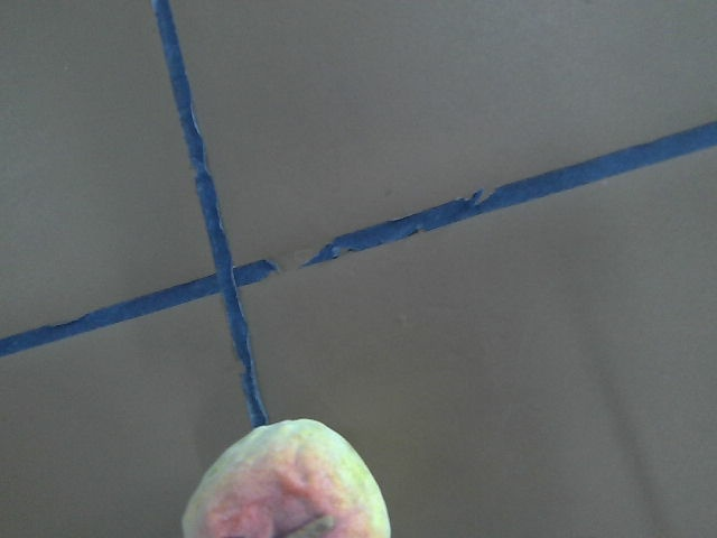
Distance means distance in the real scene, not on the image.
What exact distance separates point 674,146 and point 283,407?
0.214 meters

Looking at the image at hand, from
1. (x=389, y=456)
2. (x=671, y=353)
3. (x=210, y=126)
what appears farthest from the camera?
(x=210, y=126)

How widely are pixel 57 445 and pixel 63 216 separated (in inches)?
4.99

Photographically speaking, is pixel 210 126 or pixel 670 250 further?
pixel 210 126

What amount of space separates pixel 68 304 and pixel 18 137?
10.6 centimetres

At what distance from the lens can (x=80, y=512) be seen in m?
0.277

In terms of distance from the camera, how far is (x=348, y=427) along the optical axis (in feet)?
0.811

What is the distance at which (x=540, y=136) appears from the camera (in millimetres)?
237

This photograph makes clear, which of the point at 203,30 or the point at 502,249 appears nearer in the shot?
the point at 502,249

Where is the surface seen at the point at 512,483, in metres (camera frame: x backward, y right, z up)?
(-0.229, 0.067, -0.096)

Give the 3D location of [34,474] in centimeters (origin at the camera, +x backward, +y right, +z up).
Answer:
(-28.5, -18.0, -11.5)

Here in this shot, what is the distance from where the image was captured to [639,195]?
0.225 m

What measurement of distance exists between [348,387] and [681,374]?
0.144m

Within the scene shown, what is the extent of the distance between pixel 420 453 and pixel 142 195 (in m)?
0.197

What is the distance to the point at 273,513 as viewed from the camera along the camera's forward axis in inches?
7.30

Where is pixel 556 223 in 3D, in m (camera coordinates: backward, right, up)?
(-0.232, 0.088, 0.020)

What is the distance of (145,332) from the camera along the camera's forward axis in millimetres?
275

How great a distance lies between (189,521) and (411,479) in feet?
0.323

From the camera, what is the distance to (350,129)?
10.15 inches

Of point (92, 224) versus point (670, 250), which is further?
point (92, 224)

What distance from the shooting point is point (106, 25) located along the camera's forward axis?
11.65 inches

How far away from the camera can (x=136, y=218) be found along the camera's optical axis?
0.282 m

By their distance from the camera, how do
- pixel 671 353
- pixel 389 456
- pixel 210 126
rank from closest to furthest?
pixel 671 353 < pixel 389 456 < pixel 210 126
